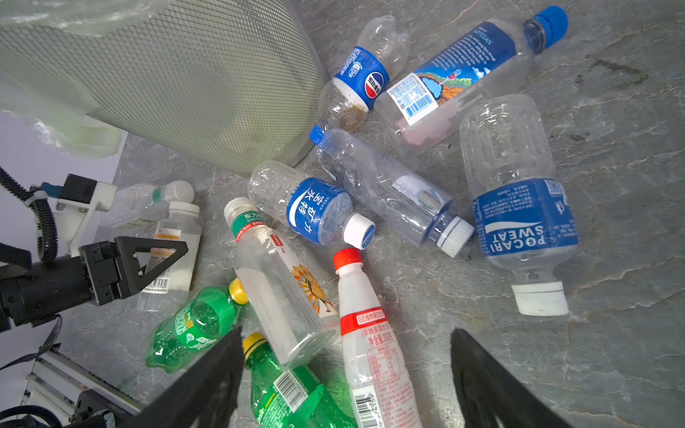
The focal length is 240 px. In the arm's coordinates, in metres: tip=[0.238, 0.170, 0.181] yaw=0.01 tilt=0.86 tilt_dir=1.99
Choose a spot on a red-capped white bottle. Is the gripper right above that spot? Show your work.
Red-capped white bottle: at (381, 390)
Spot straight below the gripper: (413, 307)
Gap right in the image ≈ -0.022 m
Gap up in the image ≈ -0.054 m
Image right, in the arm's axes = (cos(yaw), sin(yaw)) = (cos(0.01), sin(0.01)) = (1.000, 0.010)
Image up, in the arm's axes = (-sin(yaw), cos(yaw)) = (-0.010, 1.000)
Move = gap right × image right + gap up × image up = -0.022 × (1.000, 0.010) + (-0.054) × (-0.010, 1.000) = (-0.021, -0.054) m
New position = tip + move = (0.238, 0.170) + (-0.021, -0.054) = (0.217, 0.116) m
Distance to move = √((-0.021)² + (-0.054)²) = 0.058 m
Lined up (within 0.02 m)? 0.058 ≥ 0.02, so no
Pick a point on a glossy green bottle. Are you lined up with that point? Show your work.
Glossy green bottle: at (291, 400)
Spot straight below the gripper: (413, 307)
Gap right in the image ≈ -0.107 m
Gap up in the image ≈ -0.072 m
Image right, in the arm's axes = (cos(yaw), sin(yaw)) = (cos(0.01), sin(0.01)) = (1.000, 0.010)
Image up, in the arm's axes = (-sin(yaw), cos(yaw)) = (-0.010, 1.000)
Move = gap right × image right + gap up × image up = -0.107 × (1.000, 0.010) + (-0.072) × (-0.010, 1.000) = (-0.106, -0.073) m
New position = tip + move = (0.238, 0.170) + (-0.106, -0.073) = (0.132, 0.097) m
Distance to move = √((-0.106)² + (-0.073)²) = 0.129 m
Lined up (within 0.02 m)? 0.129 ≥ 0.02, so no
